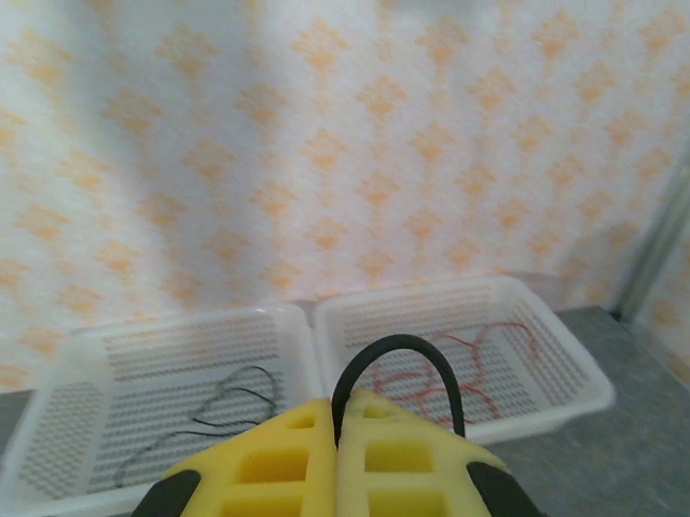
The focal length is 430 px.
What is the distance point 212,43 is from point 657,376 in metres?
0.789

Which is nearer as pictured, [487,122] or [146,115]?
[146,115]

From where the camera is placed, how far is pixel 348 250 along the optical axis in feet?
2.070

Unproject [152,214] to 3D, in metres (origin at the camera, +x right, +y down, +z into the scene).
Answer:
(-0.240, -0.057, 0.542)

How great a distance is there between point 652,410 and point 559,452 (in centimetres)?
17.4

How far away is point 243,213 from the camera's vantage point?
0.565m

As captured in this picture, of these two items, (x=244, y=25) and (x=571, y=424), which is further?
(x=571, y=424)

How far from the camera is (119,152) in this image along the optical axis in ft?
1.609

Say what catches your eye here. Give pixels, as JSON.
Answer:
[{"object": "black cable", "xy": [398, 344]}]

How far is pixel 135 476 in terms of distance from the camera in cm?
53.9

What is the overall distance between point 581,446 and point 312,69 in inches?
23.58

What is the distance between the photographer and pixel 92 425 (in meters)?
0.583

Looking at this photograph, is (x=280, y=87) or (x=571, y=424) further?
(x=571, y=424)

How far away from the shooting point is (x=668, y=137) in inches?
24.35

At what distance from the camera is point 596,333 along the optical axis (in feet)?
2.428

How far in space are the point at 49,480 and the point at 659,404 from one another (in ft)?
2.692

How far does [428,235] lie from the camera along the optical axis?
642 mm

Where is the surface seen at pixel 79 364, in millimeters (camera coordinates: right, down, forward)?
(-368, 149, 594)
